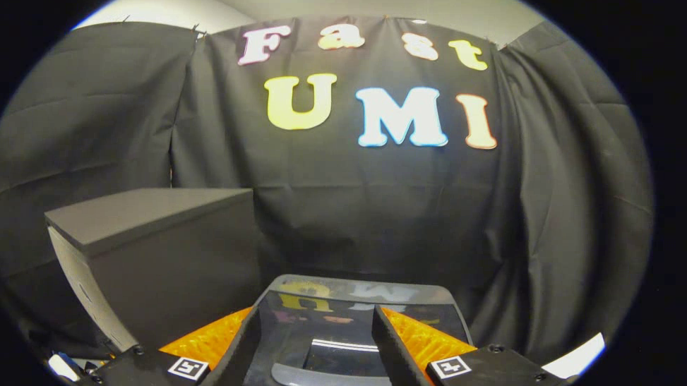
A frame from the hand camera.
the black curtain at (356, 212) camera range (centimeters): 93
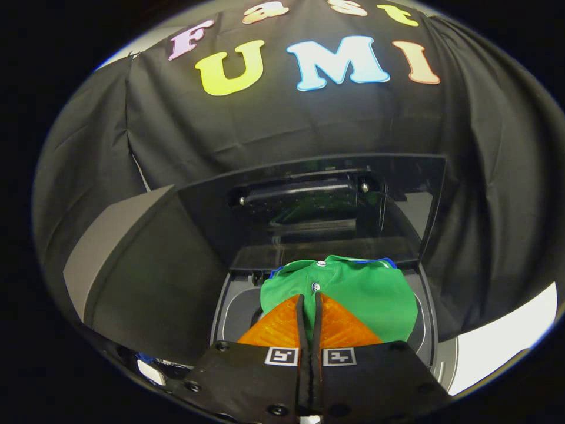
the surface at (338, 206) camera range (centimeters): 24
